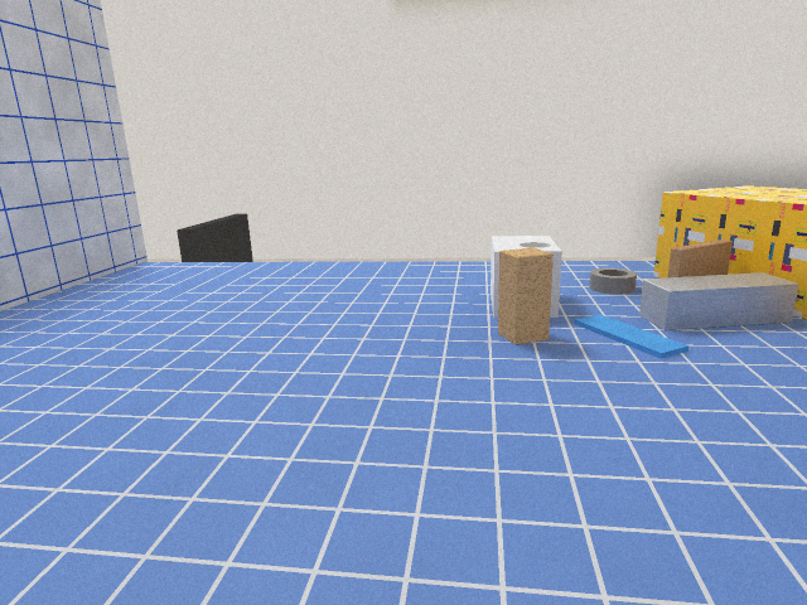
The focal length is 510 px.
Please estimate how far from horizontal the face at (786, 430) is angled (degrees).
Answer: 0
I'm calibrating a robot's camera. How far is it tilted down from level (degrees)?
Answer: 17
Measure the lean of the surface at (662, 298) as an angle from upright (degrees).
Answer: 1
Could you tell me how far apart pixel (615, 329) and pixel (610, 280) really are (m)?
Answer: 0.137
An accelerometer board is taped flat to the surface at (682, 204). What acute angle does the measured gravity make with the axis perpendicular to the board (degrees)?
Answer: 90
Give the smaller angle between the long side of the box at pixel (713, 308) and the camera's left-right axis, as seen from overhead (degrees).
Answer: 5
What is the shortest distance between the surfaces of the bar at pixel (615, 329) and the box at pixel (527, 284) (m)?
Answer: 0.045
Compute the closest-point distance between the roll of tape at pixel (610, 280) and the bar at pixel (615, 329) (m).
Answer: 0.095
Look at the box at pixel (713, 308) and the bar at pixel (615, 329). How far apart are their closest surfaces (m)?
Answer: 0.024
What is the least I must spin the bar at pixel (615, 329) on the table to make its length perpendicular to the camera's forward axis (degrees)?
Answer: 65
